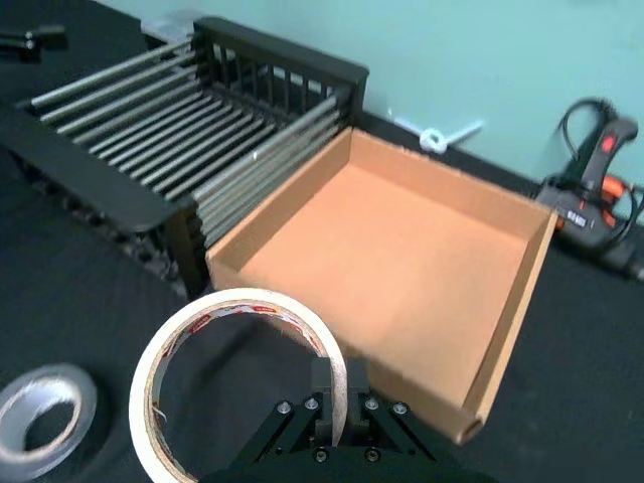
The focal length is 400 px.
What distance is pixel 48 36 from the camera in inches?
12.86

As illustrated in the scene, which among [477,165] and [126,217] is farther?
[477,165]

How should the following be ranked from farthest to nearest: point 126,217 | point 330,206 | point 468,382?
point 330,206 → point 468,382 → point 126,217

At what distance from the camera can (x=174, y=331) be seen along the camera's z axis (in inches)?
7.21

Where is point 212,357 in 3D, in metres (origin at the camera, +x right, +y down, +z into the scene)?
(-0.075, 0.074, 0.264)

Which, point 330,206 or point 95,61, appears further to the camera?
point 95,61

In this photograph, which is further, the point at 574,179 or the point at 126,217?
the point at 574,179

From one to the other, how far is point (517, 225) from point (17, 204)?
444mm

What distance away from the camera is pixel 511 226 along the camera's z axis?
34.3 centimetres

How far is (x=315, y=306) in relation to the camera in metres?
0.293

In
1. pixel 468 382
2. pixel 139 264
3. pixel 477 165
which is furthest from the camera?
pixel 477 165

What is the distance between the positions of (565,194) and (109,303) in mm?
367

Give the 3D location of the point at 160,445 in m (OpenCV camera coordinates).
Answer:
(-0.067, 0.082, 0.162)

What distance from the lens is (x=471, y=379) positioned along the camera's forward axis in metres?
0.259

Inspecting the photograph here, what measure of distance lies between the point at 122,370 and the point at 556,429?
0.906 feet

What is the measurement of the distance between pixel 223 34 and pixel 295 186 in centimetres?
20.1

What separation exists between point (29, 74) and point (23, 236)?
1.013 ft

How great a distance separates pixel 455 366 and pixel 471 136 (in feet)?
0.851

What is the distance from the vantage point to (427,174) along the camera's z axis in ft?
1.187

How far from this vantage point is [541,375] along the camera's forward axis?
26.3cm

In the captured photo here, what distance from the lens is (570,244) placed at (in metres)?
0.331

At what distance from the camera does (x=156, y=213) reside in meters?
0.230

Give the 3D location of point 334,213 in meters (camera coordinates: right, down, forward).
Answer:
(0.009, -0.030, 0.357)
